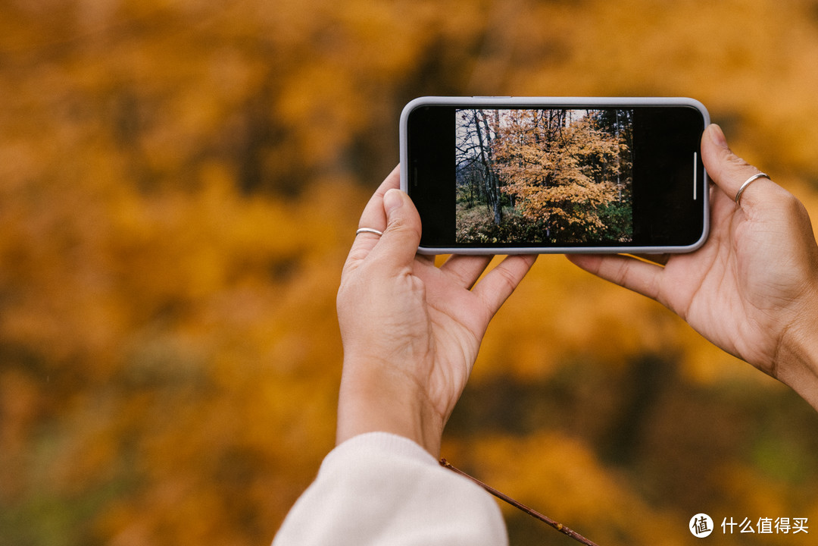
The depth of the smartphone at [554, 173] is 27.3 centimetres.
Judging from the image, the smartphone at [554, 173] is about 14.8 centimetres long.
The width across the smartphone at [554, 173] works out to 7.4 centimetres.
